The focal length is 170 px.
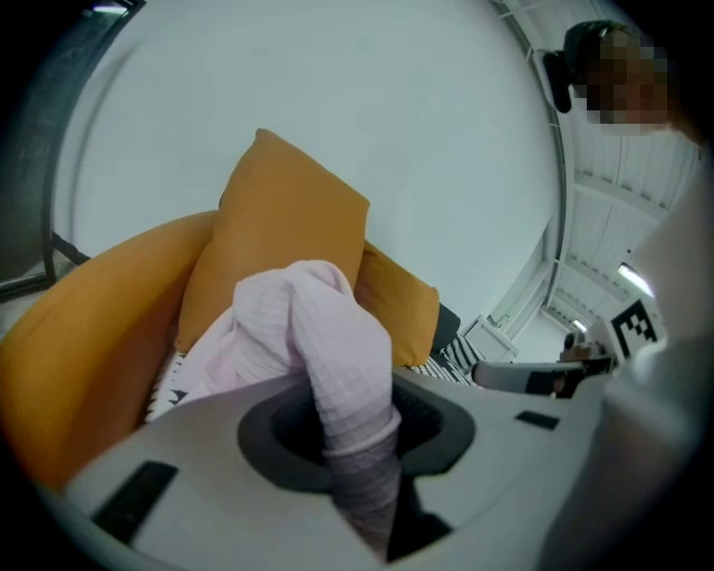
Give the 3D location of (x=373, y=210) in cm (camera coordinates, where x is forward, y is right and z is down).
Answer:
(55.6, 5.5, -26.4)

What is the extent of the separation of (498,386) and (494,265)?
52.01 inches

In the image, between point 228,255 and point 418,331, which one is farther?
point 418,331

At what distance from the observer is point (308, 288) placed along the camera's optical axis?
0.088m

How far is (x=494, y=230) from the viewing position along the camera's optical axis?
865 millimetres

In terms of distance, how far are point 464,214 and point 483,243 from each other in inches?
12.15

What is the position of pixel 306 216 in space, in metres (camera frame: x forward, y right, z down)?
(0.304, -0.098, -0.133)

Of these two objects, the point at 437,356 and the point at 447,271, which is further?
the point at 437,356

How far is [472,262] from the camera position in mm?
923

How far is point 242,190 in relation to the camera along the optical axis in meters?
0.227

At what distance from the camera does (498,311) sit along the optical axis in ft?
6.787

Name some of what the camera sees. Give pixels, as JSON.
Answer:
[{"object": "cloth", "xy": [336, 356]}]

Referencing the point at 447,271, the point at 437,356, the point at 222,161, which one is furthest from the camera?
the point at 437,356

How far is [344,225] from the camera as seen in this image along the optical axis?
0.376 metres

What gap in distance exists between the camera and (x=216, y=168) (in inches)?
12.81

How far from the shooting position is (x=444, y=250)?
0.779 meters

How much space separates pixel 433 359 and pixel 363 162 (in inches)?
39.40

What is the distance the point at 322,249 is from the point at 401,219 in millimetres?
416
